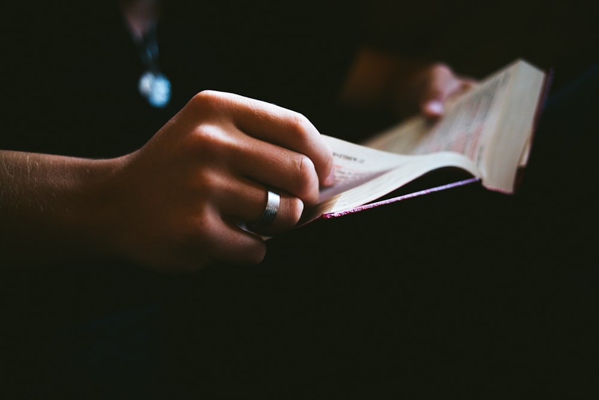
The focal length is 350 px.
1. For this image, determine the depth of the silver pendant at (x=155, y=89). Roughly is fine.
29cm.
2. Which one is less deep in the scene, pixel (x=168, y=224) or the necklace at (x=153, y=72)?
Pixel (x=168, y=224).
3. How far is pixel (x=197, y=217) from me, looking through this camera? Roughly is fine.
14cm.
4. Which one's nearer, pixel (x=474, y=336) or pixel (x=176, y=51)?
Pixel (x=474, y=336).
5. need distance pixel (x=176, y=51) to the necklace at (x=153, y=72)
Roughly is fine.
3cm.
